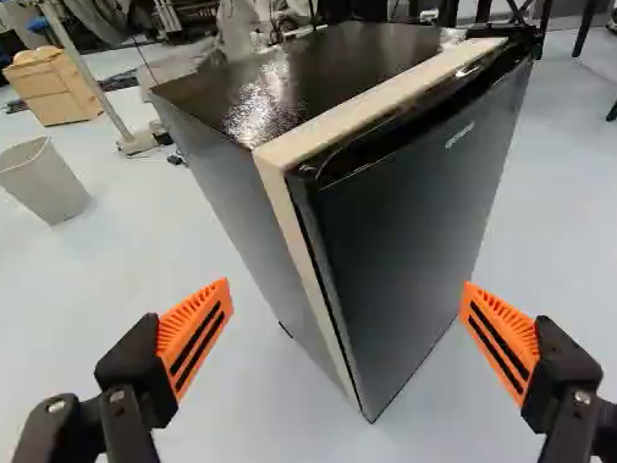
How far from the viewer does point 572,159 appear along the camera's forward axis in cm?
131.3

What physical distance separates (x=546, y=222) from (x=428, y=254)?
1000mm

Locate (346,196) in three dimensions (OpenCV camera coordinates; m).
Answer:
(0.035, -0.033, 0.266)

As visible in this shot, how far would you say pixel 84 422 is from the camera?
0.114 m

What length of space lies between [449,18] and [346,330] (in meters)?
2.731

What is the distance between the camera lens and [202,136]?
38.0cm

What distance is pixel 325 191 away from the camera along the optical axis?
24.8cm

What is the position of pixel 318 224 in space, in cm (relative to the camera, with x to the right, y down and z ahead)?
(1.0, -0.7, 26.7)

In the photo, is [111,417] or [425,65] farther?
[425,65]

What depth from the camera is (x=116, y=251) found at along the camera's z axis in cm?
155.8

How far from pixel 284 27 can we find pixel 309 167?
2.531 m

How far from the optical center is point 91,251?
63.05 inches

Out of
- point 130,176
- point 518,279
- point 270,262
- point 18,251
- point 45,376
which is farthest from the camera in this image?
point 130,176

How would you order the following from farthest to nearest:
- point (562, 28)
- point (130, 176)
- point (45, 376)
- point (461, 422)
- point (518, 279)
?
point (562, 28)
point (130, 176)
point (45, 376)
point (518, 279)
point (461, 422)

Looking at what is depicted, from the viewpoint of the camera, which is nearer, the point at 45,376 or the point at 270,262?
the point at 270,262

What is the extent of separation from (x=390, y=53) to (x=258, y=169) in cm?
30.6

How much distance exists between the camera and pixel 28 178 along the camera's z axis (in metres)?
1.650

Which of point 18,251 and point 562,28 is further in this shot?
point 562,28

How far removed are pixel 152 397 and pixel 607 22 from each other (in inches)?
185.47

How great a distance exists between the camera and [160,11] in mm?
4731

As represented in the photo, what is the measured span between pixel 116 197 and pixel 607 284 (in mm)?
2444

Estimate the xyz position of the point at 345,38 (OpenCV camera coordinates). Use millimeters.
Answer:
(69, -366, 535)

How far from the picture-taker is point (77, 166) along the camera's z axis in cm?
237.0
